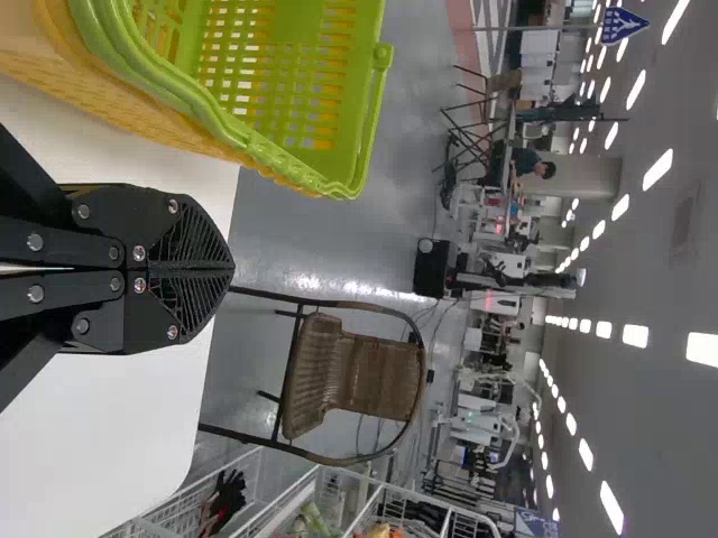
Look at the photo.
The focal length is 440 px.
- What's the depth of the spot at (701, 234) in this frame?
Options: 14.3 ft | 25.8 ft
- 14.3 ft
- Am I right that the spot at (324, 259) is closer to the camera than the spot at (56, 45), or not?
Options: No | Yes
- No
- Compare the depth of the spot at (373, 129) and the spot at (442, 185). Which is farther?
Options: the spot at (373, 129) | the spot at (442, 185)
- the spot at (442, 185)
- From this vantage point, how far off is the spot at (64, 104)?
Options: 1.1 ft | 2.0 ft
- 1.1 ft
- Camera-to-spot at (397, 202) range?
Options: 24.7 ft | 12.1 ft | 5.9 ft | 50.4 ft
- 12.1 ft
